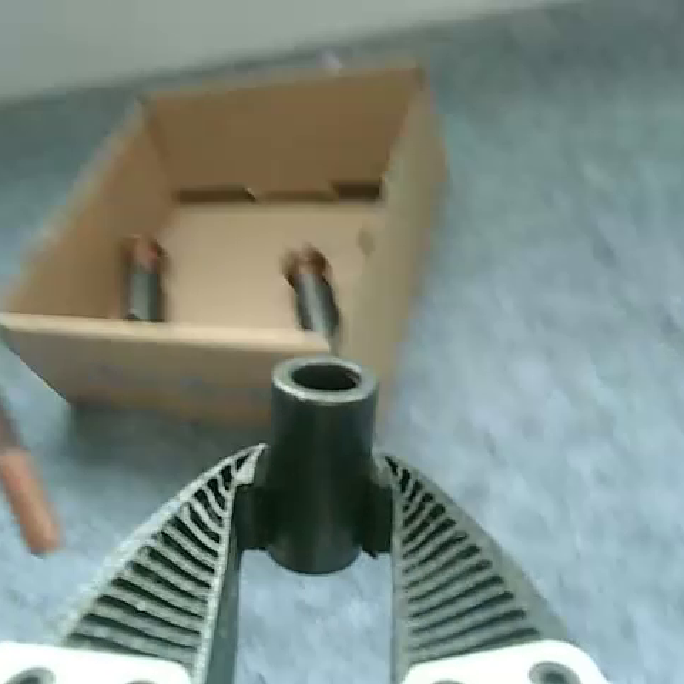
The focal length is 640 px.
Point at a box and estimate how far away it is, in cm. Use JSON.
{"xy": [240, 174], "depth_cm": 32.9}
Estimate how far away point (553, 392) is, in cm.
21.6
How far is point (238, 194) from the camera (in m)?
0.34
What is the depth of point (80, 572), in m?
0.22
